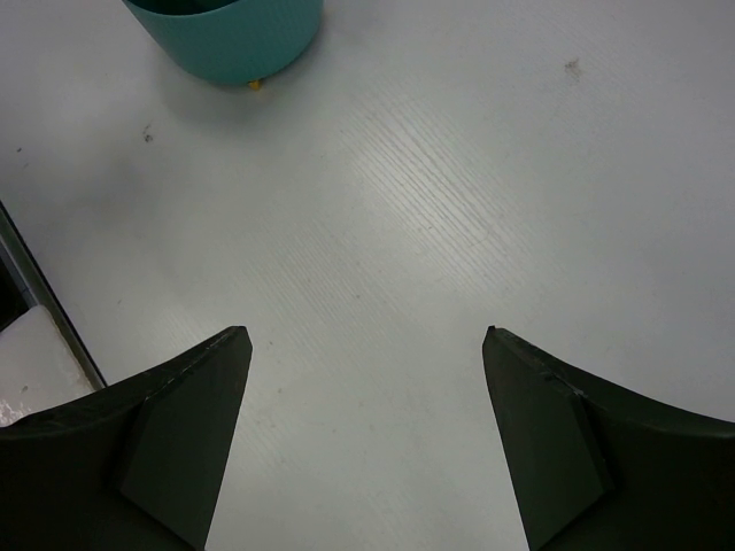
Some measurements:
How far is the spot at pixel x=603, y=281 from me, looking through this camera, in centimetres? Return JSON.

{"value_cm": 31.4}

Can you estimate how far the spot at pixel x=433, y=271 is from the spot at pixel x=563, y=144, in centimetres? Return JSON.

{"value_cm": 13.9}

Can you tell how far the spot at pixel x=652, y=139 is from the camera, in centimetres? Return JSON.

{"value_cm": 33.2}

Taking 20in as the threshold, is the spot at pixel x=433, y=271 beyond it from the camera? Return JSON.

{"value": false}

